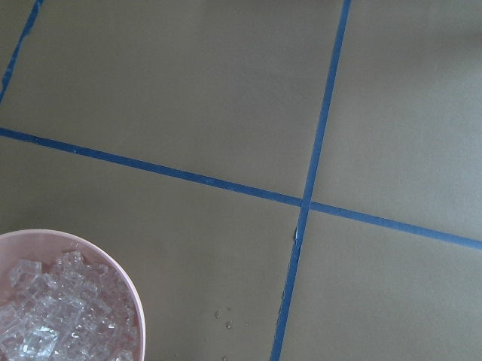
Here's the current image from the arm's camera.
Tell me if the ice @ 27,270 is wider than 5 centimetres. no
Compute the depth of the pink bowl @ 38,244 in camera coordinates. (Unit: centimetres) It's about 33.9 centimetres away.
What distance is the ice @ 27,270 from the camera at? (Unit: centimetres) About 36.1 centimetres.
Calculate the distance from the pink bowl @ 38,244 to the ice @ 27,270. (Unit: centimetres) Straight line: 4.5 centimetres.
